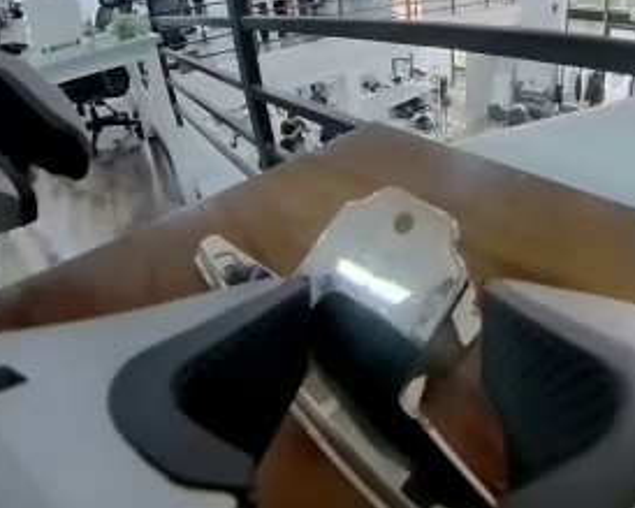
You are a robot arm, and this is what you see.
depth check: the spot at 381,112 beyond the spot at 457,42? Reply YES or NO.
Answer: YES
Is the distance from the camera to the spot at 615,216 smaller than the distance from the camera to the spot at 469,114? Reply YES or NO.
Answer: YES
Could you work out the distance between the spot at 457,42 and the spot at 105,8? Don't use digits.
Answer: three hundred eleven centimetres
